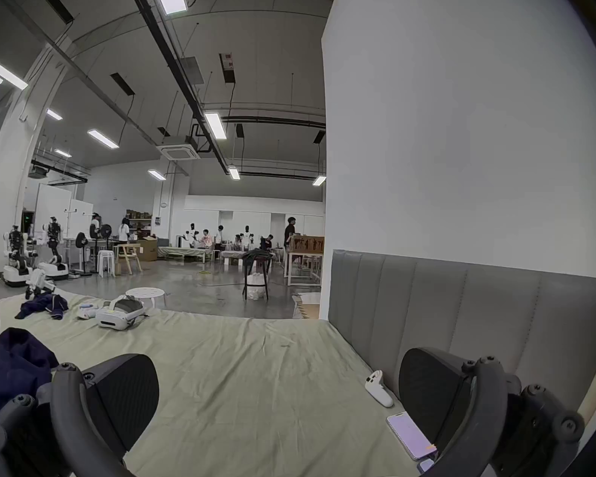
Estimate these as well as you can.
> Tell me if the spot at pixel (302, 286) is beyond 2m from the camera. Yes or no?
yes
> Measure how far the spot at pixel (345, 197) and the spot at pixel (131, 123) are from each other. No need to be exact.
6.7m
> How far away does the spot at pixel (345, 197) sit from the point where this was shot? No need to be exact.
1.2m
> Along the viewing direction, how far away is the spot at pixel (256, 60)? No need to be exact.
4.0m
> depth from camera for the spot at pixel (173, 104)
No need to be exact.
5.0m
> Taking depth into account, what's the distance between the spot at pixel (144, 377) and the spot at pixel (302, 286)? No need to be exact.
4.3m
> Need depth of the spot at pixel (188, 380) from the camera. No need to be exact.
0.4m
